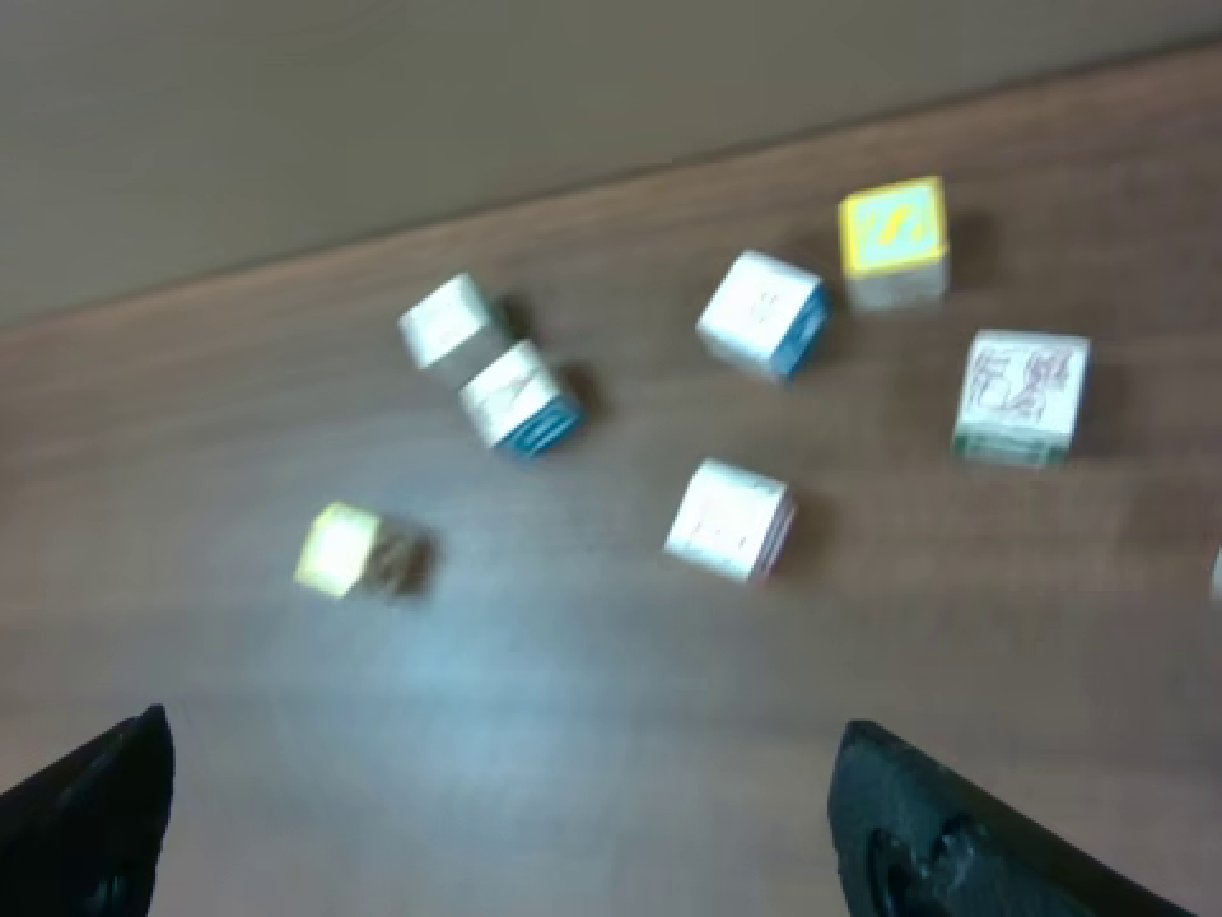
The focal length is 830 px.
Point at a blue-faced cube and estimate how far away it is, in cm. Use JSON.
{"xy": [759, 322], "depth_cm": 29.1}
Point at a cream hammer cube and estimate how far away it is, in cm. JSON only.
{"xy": [892, 217], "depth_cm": 27.9}
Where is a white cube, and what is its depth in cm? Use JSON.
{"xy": [731, 520], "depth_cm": 27.8}
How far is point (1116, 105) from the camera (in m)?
0.284
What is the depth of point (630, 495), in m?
0.329
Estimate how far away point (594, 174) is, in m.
0.368
